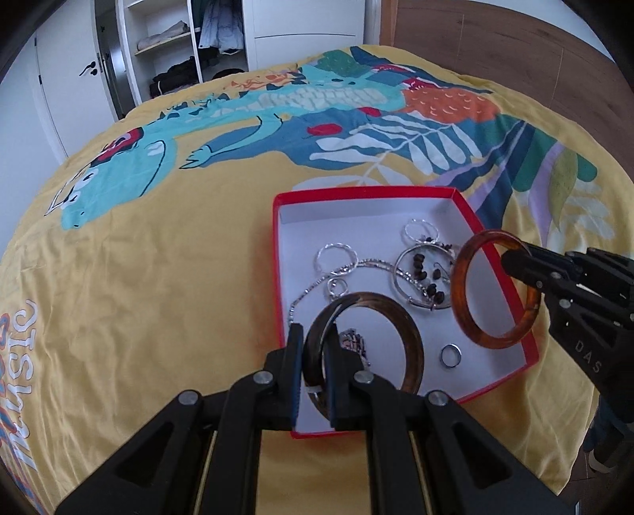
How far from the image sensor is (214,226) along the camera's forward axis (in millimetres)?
253

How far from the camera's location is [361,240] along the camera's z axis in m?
0.238

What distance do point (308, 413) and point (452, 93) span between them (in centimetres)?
68.0

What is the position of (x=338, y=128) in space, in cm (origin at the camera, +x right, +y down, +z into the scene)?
(4.4, -24.6, 38.2)

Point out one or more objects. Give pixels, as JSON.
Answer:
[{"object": "small plain silver ring", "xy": [452, 355]}, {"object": "dark brown tortoiseshell bangle", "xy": [363, 345]}]

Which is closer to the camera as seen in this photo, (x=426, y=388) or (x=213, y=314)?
(x=426, y=388)

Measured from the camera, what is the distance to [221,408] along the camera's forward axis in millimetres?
66

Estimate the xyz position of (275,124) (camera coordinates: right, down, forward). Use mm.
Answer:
(-71, -269, 400)

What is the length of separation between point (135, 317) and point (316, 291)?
0.184 m

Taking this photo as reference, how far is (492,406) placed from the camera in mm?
137

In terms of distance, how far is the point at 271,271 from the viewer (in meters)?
0.217

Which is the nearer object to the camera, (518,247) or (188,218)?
(518,247)

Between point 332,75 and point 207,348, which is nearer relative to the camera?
point 207,348

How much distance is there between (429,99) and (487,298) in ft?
1.722

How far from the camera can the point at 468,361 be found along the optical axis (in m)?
0.166

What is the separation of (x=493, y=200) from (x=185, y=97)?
98.6 cm

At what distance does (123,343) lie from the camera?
6.96 inches

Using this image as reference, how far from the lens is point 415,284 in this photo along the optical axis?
20.8 centimetres
